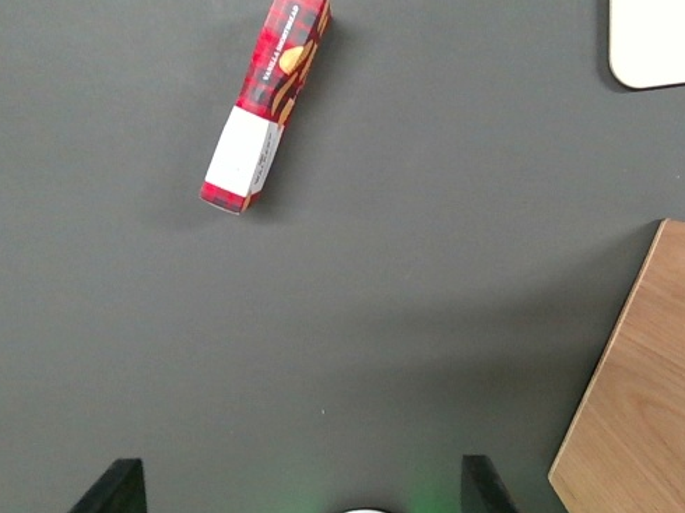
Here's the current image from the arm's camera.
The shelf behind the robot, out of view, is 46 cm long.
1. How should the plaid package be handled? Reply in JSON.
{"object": "plaid package", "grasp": "across its narrow sides", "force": "gentle", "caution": "avoid crushing it"}
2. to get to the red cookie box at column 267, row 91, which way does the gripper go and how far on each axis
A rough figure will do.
You'd move 2 inches left, 7 inches up and 14 inches forward.
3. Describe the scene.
A plain grey surface is seen from above, with a narrow red plaid and white package near the top. A wooden piece with light edges sits at the right, and part of a white object with a rounded corner shows in the top right. Two dark gripper fingers poke in at the bottom edge, with a bit of something white between them.
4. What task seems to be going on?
The gripper may be getting ready to pick up something from the grey surface, though nothing is held in view.
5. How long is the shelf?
The shelf is 46 cm long.
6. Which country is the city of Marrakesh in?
Morocco
